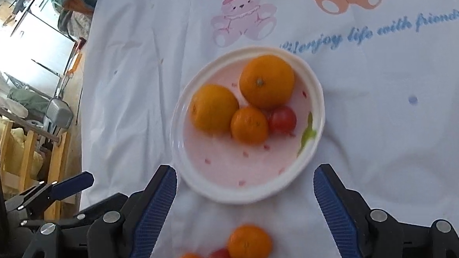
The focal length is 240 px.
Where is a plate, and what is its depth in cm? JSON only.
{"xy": [225, 170], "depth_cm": 28.1}
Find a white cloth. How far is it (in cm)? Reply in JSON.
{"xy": [446, 106], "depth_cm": 18.2}
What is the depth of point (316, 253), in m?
0.192
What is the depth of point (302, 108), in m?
0.267
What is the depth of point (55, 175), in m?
1.107
